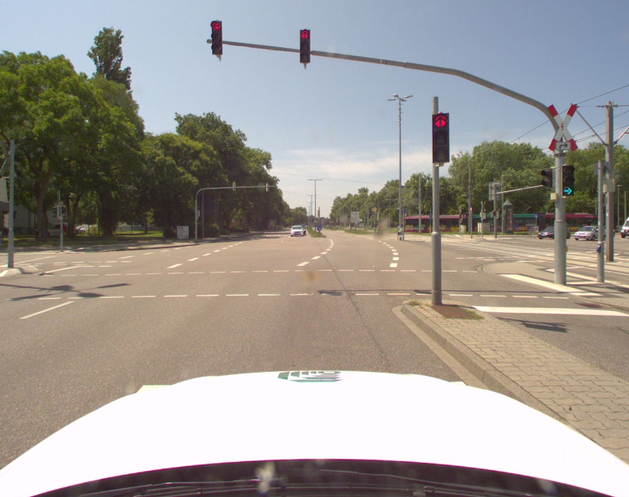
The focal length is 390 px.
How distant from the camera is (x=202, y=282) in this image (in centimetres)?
1038

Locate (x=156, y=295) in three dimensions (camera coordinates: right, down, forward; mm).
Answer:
(-3510, 1023, 8494)

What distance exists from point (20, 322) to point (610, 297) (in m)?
11.5

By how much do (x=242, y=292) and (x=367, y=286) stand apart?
3016 mm

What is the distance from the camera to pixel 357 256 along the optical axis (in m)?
18.4

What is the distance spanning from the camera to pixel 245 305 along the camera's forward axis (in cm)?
736

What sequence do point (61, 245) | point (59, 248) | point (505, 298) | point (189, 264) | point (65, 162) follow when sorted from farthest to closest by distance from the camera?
point (65, 162) → point (61, 245) → point (59, 248) → point (189, 264) → point (505, 298)

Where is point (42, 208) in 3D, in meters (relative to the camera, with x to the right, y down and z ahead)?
(-26.19, -3.80, 36.17)

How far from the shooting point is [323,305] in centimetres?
723

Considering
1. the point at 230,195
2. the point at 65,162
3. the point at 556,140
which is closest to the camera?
the point at 556,140

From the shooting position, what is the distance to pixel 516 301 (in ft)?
26.3

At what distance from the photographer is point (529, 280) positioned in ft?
36.9

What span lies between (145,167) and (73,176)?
795cm

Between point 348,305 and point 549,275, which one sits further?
point 549,275

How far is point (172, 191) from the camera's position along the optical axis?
124 ft

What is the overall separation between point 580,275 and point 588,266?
13.3ft

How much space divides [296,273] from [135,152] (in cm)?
2959

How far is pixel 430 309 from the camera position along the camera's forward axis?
6.33 metres

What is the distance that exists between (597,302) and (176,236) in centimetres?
4486

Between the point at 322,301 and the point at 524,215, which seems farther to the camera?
the point at 524,215

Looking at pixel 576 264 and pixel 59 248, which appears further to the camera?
pixel 59 248

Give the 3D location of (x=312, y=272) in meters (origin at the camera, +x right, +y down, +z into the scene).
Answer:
(-0.09, 0.73, 11.99)

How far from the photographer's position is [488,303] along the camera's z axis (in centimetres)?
757
